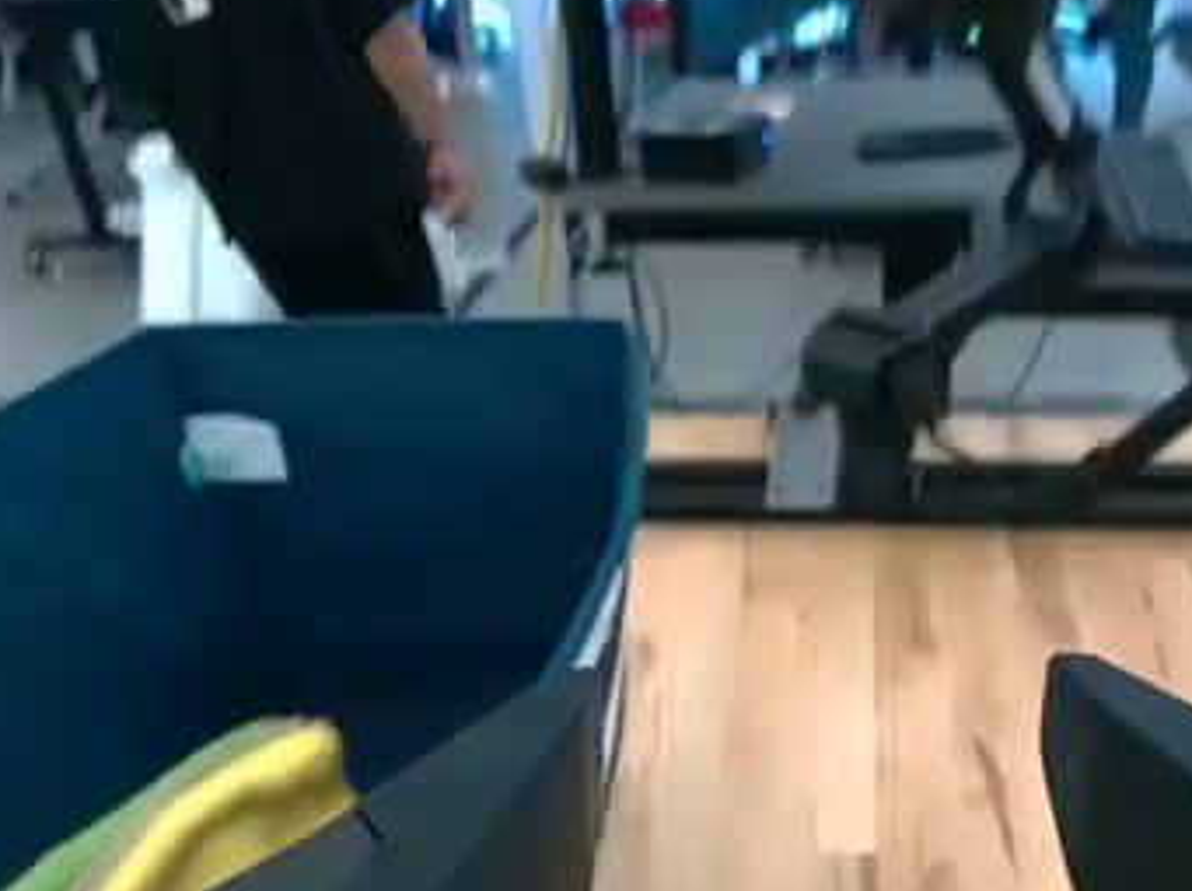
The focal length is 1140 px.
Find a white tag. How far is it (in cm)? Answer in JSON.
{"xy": [235, 452], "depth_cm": 58.7}
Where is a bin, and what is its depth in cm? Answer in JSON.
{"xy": [89, 592], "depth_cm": 50.9}
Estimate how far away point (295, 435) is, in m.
0.58
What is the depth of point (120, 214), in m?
4.05
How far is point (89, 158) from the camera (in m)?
3.98
